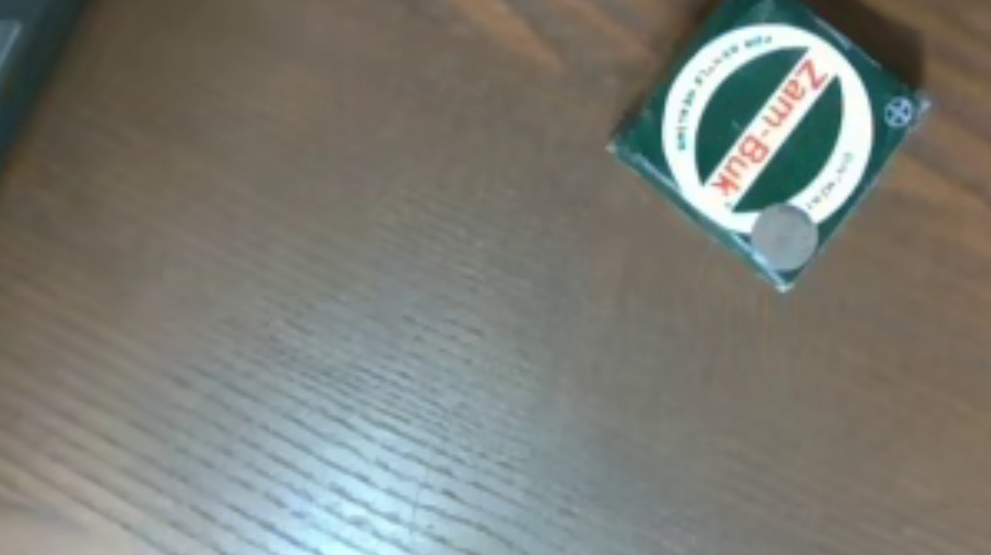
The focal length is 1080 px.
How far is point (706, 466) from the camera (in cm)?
31.8
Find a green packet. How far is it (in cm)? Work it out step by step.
Position in the image: (763, 137)
Edges: (695, 217), (843, 37)
Size in pixels = √((843 − 695)² + (217 − 37)²) = 233 px
Real size ≈ 6.2 cm
Distance = focal length × real size ÷ size in pixels = 1080 × 6.2 ÷ 233 = 28.7 cm
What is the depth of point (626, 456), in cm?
31.8
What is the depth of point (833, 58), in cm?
28.7
